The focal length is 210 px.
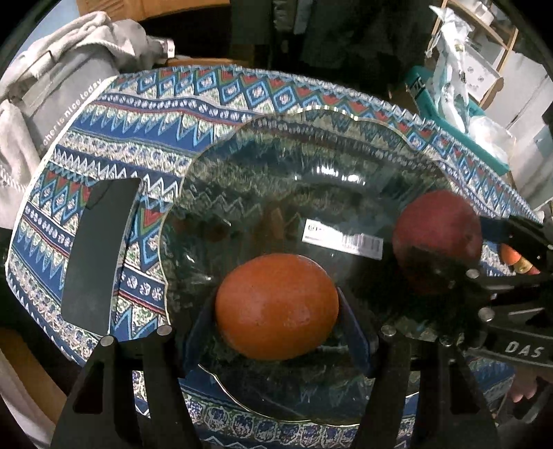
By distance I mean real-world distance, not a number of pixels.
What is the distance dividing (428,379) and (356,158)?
0.185m

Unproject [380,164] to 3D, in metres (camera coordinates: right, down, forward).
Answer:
(0.099, -0.064, 0.175)

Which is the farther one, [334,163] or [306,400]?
[334,163]

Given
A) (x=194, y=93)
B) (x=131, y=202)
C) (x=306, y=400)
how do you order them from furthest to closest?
(x=194, y=93) → (x=131, y=202) → (x=306, y=400)

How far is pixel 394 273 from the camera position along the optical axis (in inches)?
6.41

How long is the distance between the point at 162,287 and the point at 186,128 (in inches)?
6.70

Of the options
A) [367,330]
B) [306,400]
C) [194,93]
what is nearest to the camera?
[367,330]

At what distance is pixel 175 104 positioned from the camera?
0.679 ft

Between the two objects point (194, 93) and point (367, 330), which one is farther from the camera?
point (194, 93)

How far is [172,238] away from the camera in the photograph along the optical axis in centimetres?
12.8

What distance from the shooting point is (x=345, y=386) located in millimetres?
127

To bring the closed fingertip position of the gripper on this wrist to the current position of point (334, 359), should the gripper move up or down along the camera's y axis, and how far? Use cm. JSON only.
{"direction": "down", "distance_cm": 6.1}

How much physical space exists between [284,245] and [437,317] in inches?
6.16

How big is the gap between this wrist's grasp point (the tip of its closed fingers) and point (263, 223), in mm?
62

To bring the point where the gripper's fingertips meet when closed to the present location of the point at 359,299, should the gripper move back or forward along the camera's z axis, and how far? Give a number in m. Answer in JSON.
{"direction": "forward", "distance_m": 0.026}

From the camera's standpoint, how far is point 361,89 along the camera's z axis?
520 mm

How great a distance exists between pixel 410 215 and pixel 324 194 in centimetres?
8.6

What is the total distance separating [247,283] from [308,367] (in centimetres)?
9.6

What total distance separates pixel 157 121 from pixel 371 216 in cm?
25.9

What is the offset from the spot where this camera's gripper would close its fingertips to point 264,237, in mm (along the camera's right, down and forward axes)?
(-9, -31, 41)

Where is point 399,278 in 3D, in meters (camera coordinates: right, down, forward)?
(0.109, 0.040, 0.160)

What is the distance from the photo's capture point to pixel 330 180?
0.620 ft

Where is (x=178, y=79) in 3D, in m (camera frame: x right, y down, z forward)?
(-0.135, -0.215, 0.216)

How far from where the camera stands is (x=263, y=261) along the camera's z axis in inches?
3.98

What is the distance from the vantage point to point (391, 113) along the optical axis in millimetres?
223

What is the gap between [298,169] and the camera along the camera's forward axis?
18.8cm

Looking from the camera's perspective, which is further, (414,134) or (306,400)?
(414,134)
